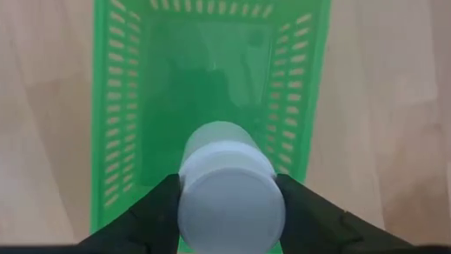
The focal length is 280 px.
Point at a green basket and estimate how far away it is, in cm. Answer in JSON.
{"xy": [118, 115], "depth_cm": 16.3}
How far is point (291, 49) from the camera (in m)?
0.164
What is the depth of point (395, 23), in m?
0.182
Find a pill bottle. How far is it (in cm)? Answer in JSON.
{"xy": [230, 197], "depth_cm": 8.7}
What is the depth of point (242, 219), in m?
0.088
